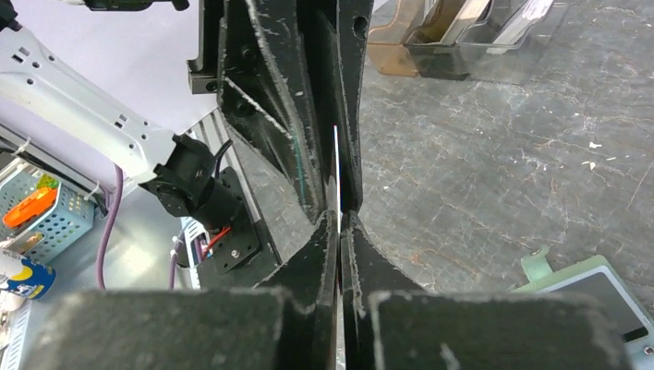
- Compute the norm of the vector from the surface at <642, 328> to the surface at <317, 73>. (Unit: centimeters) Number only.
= 30.6
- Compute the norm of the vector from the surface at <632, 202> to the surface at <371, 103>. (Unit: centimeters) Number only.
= 35.4
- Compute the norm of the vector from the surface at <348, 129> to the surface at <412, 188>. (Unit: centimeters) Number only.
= 32.3
